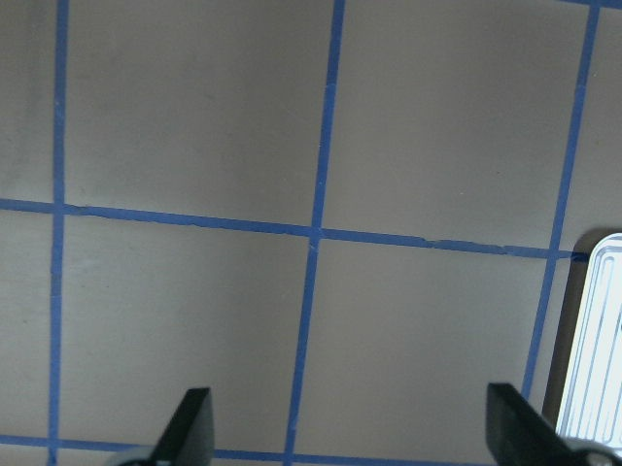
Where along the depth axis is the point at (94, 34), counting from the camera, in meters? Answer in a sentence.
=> The estimated depth of the point at (94, 34) from the camera is 0.394 meters.
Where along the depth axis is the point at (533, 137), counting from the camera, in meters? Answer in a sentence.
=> The estimated depth of the point at (533, 137) from the camera is 0.430 meters.
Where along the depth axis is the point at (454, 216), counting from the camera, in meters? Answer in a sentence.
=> The estimated depth of the point at (454, 216) from the camera is 0.439 meters.
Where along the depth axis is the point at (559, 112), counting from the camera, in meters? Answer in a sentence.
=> The estimated depth of the point at (559, 112) from the camera is 0.427 meters.
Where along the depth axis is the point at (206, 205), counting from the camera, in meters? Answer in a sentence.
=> The estimated depth of the point at (206, 205) from the camera is 0.424 meters.
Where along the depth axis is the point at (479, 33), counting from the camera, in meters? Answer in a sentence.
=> The estimated depth of the point at (479, 33) from the camera is 0.411 meters.
